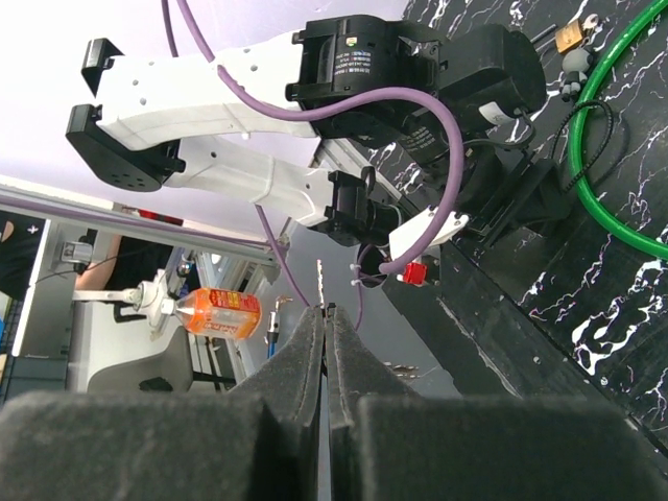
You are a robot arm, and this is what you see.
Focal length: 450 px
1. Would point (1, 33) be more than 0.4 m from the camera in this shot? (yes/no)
yes
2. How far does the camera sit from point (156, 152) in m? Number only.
0.417
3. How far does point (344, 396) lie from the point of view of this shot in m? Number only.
0.075
